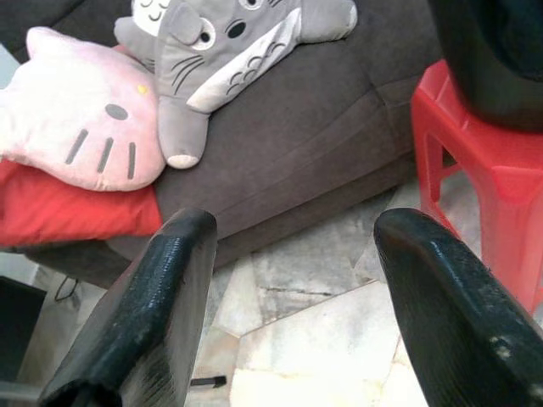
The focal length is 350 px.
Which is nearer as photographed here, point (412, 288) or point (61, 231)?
point (412, 288)

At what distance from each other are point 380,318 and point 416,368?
2.369 ft

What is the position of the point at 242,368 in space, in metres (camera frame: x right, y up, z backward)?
(-0.081, -0.409, -0.846)

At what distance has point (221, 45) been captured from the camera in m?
0.64

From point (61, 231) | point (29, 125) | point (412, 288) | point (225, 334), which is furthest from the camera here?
point (225, 334)

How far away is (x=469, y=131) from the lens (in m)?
0.43

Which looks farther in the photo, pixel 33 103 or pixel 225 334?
pixel 225 334

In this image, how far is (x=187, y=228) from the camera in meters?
0.08

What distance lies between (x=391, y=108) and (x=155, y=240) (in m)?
0.60

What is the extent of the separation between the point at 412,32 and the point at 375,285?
0.52 m

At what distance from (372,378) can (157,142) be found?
0.63 m

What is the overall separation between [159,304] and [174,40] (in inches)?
26.41

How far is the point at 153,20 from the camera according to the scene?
0.72 metres

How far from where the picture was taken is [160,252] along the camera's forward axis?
0.230ft

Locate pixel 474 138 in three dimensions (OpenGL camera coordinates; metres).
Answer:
(0.241, 0.077, -0.417)

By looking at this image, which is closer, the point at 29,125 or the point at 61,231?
the point at 29,125

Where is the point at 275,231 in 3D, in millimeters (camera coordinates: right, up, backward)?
(0, -73, -845)

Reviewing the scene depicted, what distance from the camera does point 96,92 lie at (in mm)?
633

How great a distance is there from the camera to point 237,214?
2.410 feet

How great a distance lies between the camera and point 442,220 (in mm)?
704

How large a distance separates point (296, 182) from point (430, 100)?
0.944 feet

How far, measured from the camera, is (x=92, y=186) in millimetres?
614

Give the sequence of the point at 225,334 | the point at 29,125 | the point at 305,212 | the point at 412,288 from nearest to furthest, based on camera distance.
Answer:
the point at 412,288, the point at 29,125, the point at 305,212, the point at 225,334
